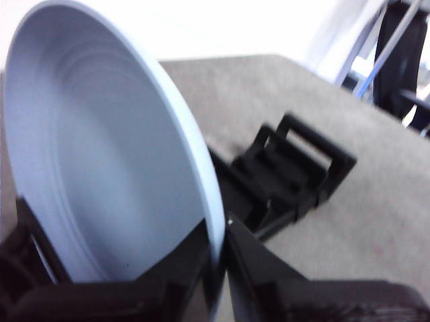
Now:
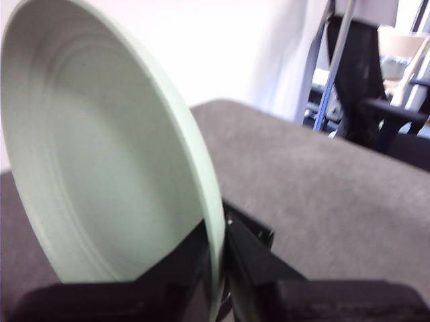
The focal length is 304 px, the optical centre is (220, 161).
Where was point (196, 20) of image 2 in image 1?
out of view
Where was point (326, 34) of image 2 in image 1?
[381, 21]
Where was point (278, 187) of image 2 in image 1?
[335, 139]
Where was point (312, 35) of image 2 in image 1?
[370, 16]
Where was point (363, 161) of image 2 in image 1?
[408, 137]
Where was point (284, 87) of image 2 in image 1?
[329, 61]
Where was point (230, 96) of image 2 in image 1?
[284, 55]
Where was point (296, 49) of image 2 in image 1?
[352, 25]
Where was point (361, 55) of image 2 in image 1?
[406, 49]
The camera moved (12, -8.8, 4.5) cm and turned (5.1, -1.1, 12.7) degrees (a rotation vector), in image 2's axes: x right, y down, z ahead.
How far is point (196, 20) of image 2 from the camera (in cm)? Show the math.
Same point in image 1: out of view, so can't triangulate
Estimated depth ≈ 71.0 cm
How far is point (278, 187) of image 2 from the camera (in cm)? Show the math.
Same point in image 1: (335, 139)
Lens distortion: small
With the camera's turn undone = (335, 139) rotated by (-5.1, 1.1, -12.7) degrees = (336, 140)
Shift in x = 336 - 278 = 58 px
Pixels from centre = 336 - 220 = 116 px
Depth = (focal length * move right - pixels from centre * move ahead) / shift = (304 * 12 - 116 * 4.5) / 58 = (3648 - 522) / 58 = 3126 / 58 = 53.9 cm
